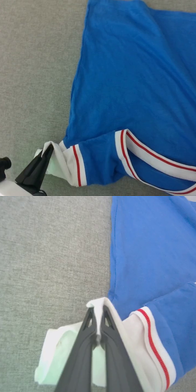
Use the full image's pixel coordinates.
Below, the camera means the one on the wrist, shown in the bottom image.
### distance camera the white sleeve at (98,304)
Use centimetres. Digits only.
9.5

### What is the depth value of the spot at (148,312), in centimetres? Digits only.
12.0

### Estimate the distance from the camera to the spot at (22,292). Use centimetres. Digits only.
11.2

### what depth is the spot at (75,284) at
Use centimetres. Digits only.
12.8

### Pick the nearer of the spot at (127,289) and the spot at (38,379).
spot at (38,379)

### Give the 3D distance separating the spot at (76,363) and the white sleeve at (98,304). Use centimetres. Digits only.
4.4

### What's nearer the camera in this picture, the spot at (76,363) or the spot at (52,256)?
spot at (76,363)

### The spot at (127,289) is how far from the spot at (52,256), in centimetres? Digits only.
8.2

